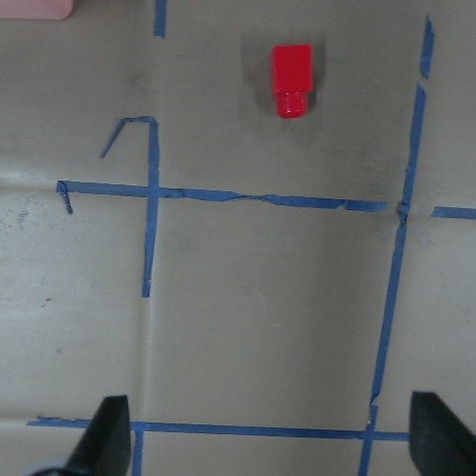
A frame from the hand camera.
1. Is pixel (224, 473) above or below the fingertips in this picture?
below
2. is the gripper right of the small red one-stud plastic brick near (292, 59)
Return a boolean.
false
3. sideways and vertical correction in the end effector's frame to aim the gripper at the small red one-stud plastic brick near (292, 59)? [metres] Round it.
right: 0.04 metres, then up: 0.19 metres
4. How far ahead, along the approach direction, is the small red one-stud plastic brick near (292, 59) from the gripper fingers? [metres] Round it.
about 0.24 metres
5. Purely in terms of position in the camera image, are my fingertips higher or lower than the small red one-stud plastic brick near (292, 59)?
lower
